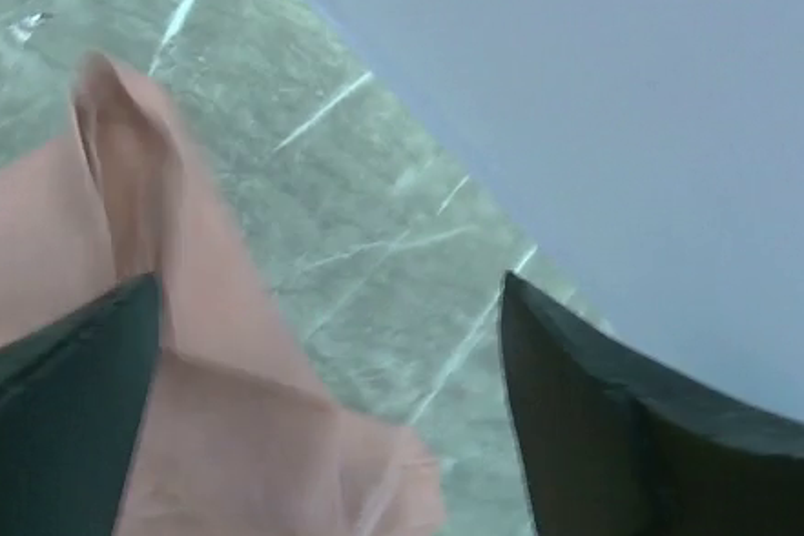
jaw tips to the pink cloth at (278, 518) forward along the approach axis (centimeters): 1.0
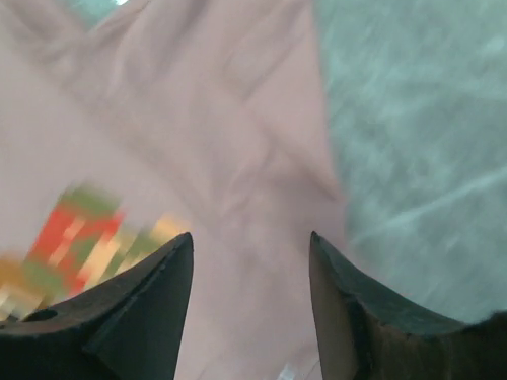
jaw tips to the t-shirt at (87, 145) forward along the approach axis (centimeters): 11.0
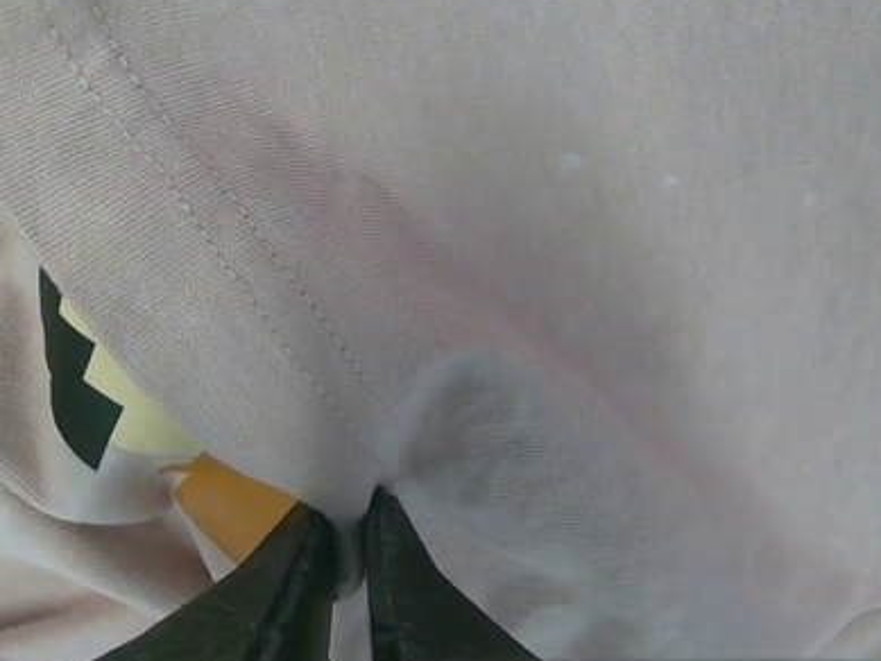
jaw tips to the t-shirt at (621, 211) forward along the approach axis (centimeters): 3.4
